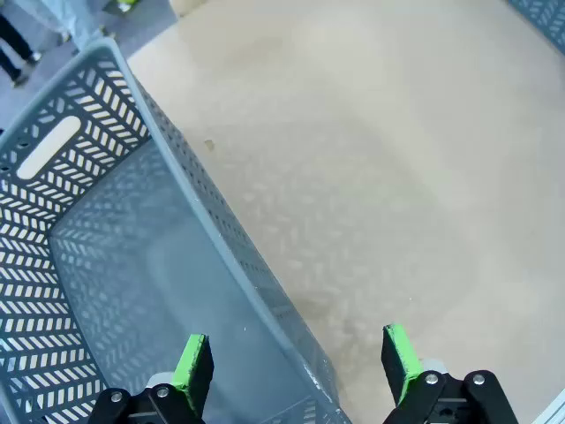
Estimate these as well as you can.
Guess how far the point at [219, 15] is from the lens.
0.329 metres.
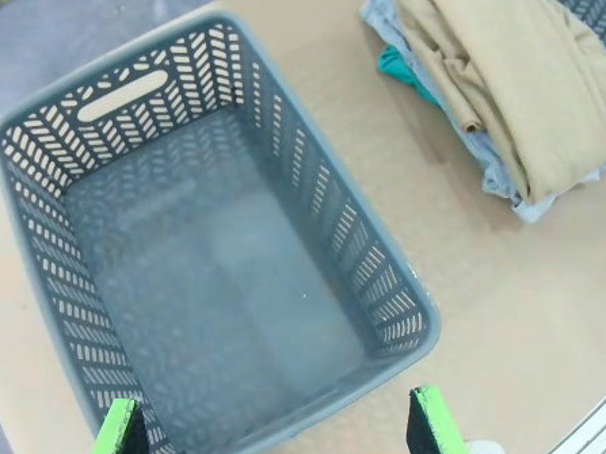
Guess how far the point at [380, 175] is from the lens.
0.462 metres.
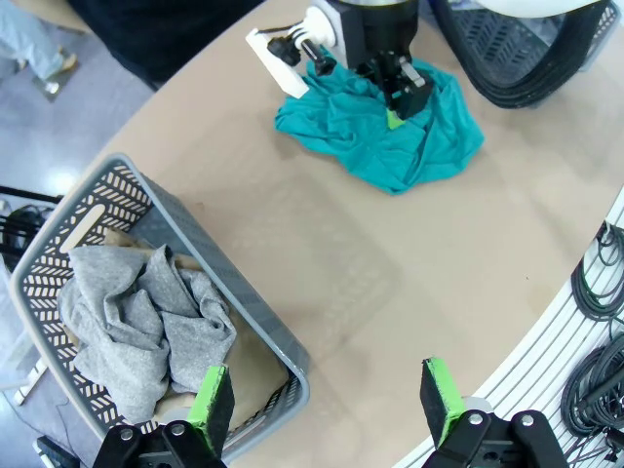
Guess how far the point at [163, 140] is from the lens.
0.447 metres.
